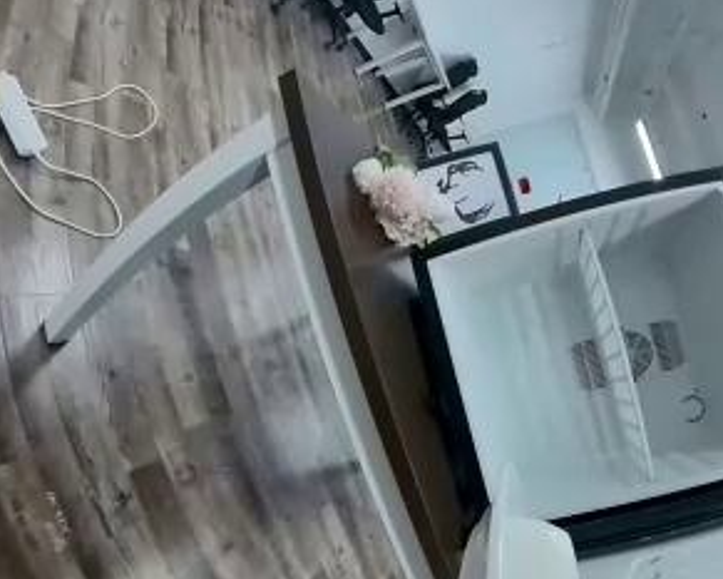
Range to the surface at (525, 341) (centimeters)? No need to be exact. around 62 centimeters
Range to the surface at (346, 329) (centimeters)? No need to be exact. around 41 centimeters
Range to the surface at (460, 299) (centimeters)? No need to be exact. around 59 centimeters
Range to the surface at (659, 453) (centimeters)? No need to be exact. around 42 centimeters
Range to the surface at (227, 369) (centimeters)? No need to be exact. around 121 centimeters
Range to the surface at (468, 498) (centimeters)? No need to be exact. around 42 centimeters
